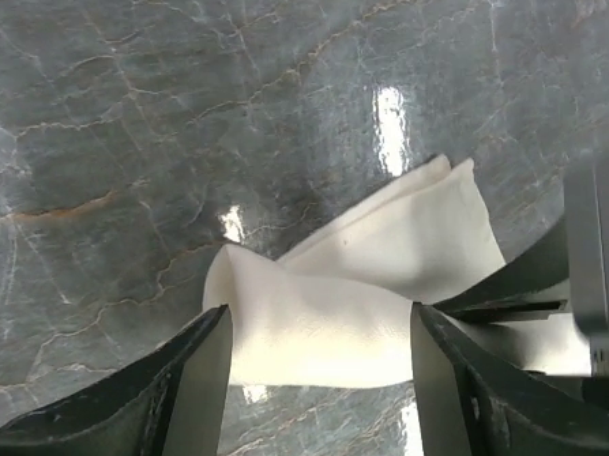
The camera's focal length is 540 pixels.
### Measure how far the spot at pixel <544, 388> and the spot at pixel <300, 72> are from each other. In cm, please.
16.6

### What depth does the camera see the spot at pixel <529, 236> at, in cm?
29.3

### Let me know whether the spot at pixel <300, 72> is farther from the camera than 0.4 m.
no

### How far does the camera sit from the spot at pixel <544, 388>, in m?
0.085

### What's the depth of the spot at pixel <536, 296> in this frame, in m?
0.182

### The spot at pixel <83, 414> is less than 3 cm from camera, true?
no

